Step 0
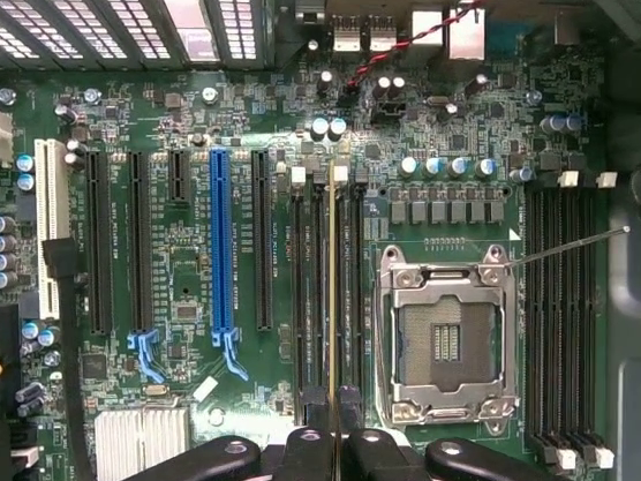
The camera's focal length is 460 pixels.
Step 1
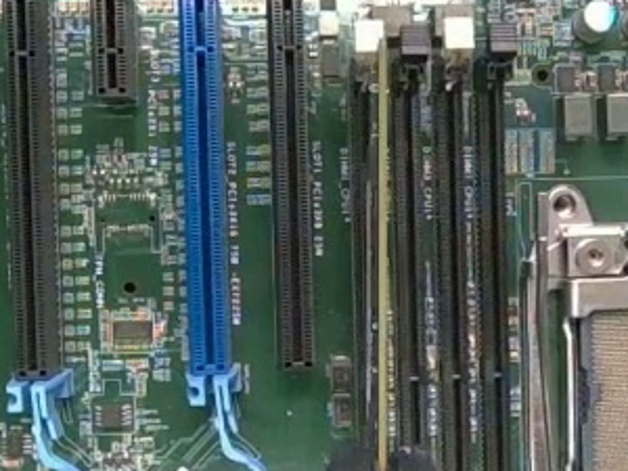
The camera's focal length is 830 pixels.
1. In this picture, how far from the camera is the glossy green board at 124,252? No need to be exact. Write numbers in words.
twenty centimetres
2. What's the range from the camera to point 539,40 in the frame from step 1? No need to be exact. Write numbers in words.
twenty centimetres
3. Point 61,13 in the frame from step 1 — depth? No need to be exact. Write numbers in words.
twenty centimetres
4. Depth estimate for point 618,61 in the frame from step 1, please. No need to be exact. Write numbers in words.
twenty centimetres
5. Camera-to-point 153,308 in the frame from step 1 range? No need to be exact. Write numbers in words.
twenty centimetres
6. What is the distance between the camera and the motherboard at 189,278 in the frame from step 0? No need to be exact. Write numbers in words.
twenty-three centimetres
